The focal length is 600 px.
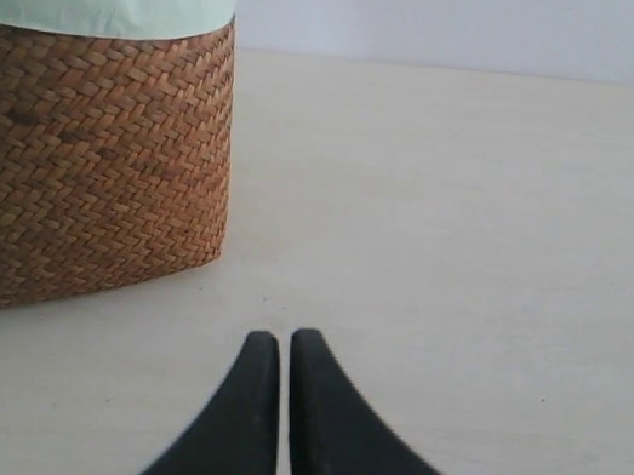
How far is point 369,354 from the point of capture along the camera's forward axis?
336 mm

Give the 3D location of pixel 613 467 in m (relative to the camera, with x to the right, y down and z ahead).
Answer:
(0.142, 0.110, 0.301)

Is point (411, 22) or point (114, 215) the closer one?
point (114, 215)

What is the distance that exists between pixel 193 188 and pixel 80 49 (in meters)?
0.10

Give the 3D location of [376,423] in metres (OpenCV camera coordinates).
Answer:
(0.008, 0.026, 0.086)

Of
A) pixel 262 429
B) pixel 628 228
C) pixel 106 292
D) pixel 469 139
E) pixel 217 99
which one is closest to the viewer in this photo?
pixel 262 429

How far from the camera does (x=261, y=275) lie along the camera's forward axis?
1.227 ft

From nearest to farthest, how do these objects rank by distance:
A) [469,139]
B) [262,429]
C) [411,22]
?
[262,429], [469,139], [411,22]

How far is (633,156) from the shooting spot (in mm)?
542

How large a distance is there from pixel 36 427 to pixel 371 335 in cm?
17.8

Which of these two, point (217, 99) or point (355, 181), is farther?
point (355, 181)

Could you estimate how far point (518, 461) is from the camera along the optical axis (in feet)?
0.98

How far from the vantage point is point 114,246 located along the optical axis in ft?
1.03

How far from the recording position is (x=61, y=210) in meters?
0.28

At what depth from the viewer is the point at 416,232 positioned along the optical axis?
426 mm

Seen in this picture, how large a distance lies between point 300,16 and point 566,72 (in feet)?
0.95

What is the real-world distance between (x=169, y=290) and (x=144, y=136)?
0.370ft

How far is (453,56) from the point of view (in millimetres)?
641

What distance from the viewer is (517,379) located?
1.100 ft

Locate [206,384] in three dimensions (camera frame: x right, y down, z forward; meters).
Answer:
(-0.056, 0.075, 0.308)

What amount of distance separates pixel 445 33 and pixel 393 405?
0.44m

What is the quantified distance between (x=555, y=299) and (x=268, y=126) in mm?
269
